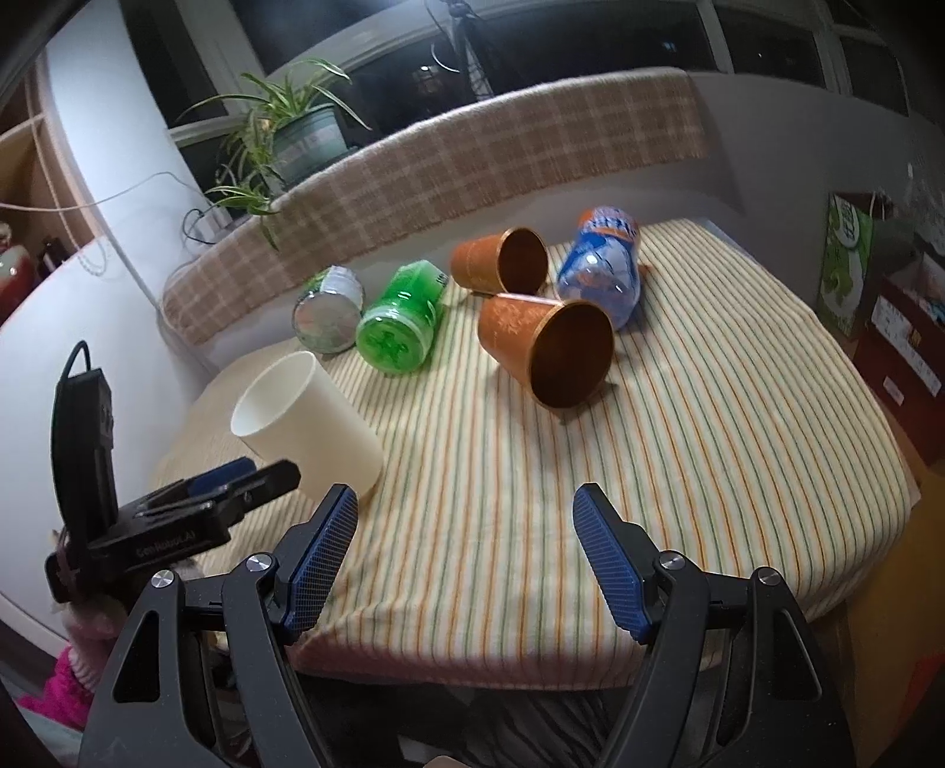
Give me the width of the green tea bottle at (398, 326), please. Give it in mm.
Approximately 61 mm.
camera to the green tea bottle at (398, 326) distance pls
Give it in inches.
Maybe 12 in.
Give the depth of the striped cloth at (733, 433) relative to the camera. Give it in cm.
Estimated at 18 cm.
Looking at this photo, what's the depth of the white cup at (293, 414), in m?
The camera is 0.19 m from the white cup at (293, 414).
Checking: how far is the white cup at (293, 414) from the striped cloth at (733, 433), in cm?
I'd say 26 cm.
